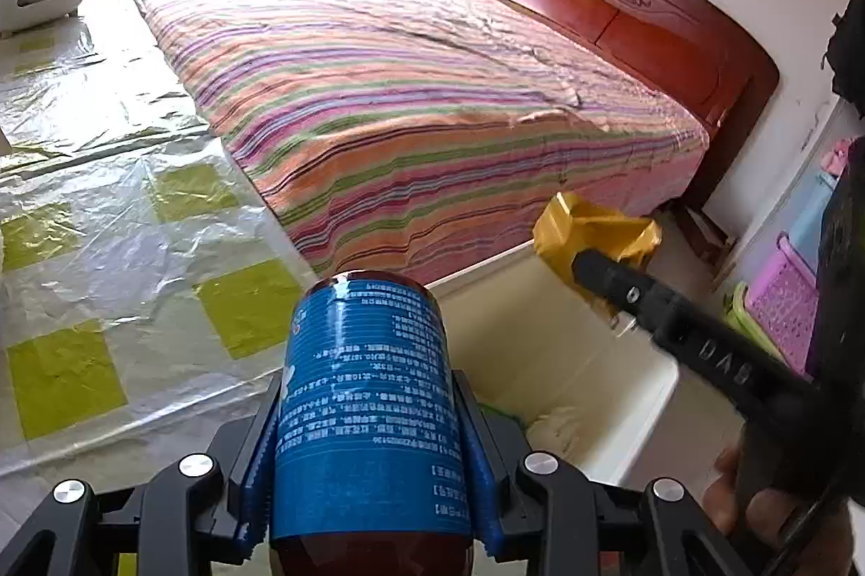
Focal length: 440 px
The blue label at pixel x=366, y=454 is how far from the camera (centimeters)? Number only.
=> 7.8
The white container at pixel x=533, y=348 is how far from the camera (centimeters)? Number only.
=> 38.1
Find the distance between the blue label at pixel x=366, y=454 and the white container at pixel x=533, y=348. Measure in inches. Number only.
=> 13.4
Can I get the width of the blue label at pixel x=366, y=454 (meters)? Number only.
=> 0.039
